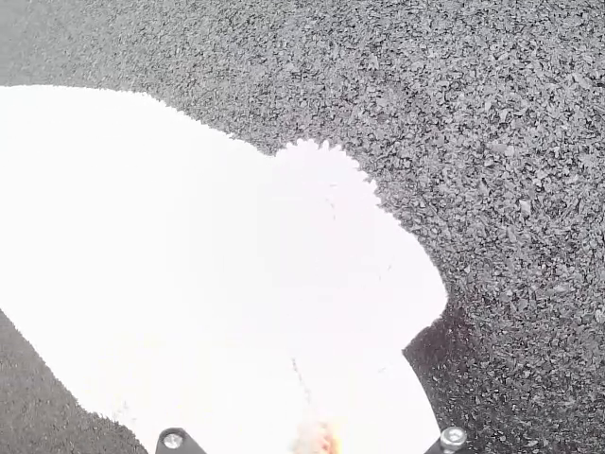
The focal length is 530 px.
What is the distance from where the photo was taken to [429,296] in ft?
0.380

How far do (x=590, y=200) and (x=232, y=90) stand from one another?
0.112 m

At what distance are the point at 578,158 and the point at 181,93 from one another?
0.130m

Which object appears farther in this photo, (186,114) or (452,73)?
(186,114)

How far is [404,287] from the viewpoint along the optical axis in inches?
4.70

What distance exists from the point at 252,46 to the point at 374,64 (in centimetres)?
4.6

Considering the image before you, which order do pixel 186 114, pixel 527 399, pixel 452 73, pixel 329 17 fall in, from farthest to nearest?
pixel 186 114 > pixel 329 17 > pixel 452 73 > pixel 527 399

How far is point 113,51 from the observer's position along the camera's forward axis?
20.5 centimetres

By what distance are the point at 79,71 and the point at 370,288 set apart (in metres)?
0.181

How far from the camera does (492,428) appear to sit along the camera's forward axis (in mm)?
101

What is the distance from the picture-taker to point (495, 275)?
0.109 m

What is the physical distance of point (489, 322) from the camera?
0.352 feet

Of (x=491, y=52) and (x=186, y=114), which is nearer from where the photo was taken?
(x=491, y=52)

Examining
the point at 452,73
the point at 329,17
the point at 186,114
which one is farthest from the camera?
the point at 186,114

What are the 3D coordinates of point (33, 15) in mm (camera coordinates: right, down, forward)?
(-194, -155, 283)

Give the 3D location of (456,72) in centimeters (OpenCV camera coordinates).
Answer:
(3.7, -4.2, 12.3)

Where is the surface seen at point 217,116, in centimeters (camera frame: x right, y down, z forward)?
(-2.9, -3.8, 16.0)

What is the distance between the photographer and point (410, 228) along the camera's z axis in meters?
0.121

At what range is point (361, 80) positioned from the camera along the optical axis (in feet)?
0.447

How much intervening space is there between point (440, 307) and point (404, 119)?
0.048m

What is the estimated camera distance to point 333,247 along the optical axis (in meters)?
0.131

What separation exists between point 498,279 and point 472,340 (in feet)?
0.048

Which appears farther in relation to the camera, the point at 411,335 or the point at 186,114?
the point at 186,114
